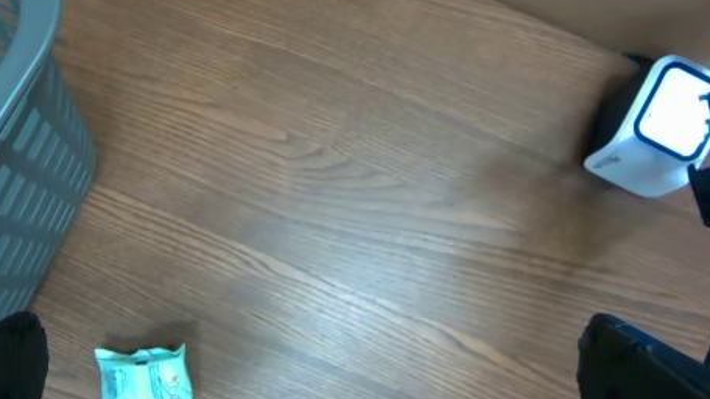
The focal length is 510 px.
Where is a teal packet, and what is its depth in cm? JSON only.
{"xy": [140, 396], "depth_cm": 40.9}
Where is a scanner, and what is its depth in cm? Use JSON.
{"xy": [660, 128], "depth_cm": 50.1}
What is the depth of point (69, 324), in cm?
44.5
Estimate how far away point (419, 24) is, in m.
0.578
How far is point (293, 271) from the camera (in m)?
0.483
